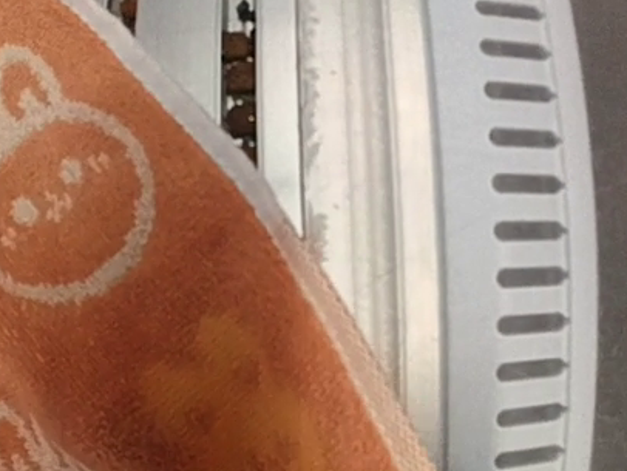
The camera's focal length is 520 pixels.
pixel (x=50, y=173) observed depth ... 103 mm
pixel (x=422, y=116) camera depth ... 113 mm
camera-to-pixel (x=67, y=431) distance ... 101 mm
